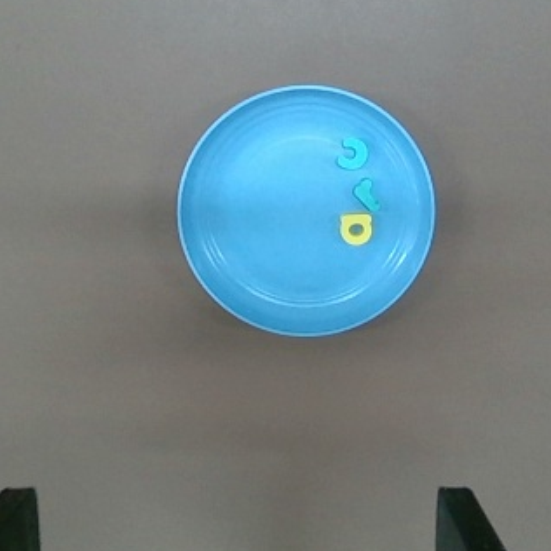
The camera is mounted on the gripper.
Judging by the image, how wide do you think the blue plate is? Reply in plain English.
roughly 19.6 centimetres
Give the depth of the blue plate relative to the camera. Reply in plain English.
It's 53.7 centimetres away.
